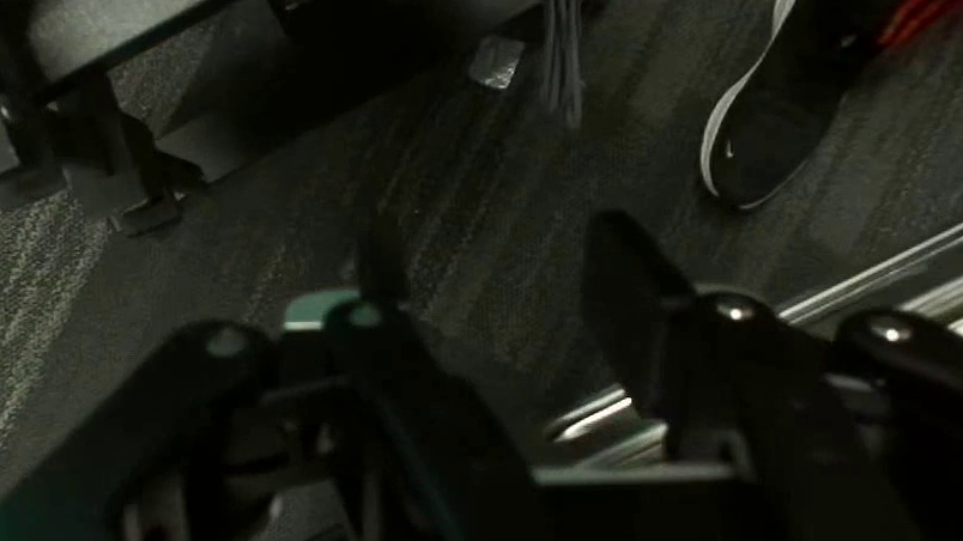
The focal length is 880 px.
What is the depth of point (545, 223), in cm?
111.8
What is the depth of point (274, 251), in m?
1.138
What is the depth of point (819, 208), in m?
1.102
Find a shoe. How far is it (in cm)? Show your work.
Location: (774, 111)
Edge pixels: (754, 64), (836, 109)
Size in pixels = sqrt((836 - 754)**2 + (109 - 64)**2) = 94 px
Actual size ~ 11.2 cm
Distance = focal length * actual size / size in pixels = 880 * 11.2 / 94 = 104.9 cm
